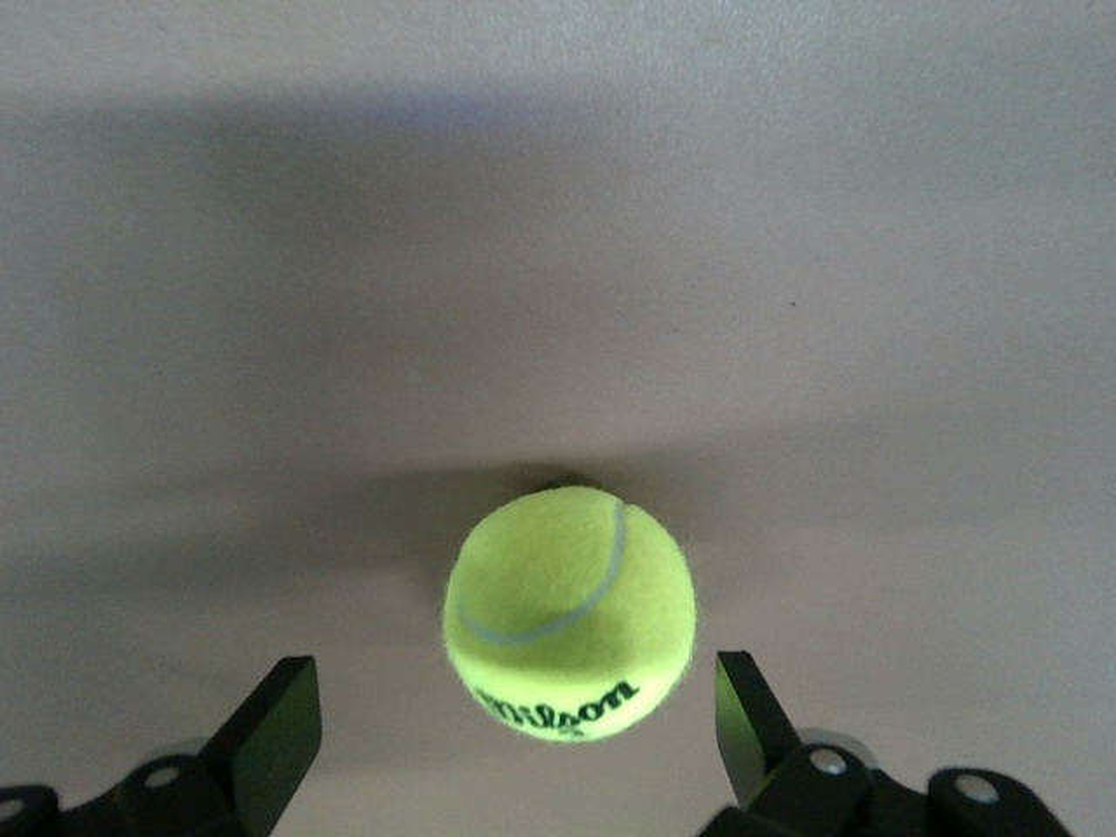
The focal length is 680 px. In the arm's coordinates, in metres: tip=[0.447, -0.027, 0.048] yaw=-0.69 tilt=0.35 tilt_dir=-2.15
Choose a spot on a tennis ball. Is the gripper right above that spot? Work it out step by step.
Tennis ball: pixel (571, 609)
Going straight down, the gripper lands at: (517, 666)
Error right in the image ≈ 0.014 m
Error up in the image ≈ 0.011 m
Image right, in the arm's axes = (cos(yaw), sin(yaw)) = (cos(-0.69), sin(-0.69)) = (0.771, -0.637)
Image up, in the arm's axes = (-sin(yaw), cos(yaw)) = (0.637, 0.771)
Move = error right × image right + error up × image up = 0.014 × (0.771, -0.637) + 0.011 × (0.637, 0.771) = (0.018, 0.000) m
Goal = tip + move = (0.447, -0.027) + (0.018, 0.000) = (0.465, -0.027) m
Length of the move = √(0.018² + 0.000²) = 0.018 m
Lined up (within 0.02 m)? 0.018 < 0.02, so yes
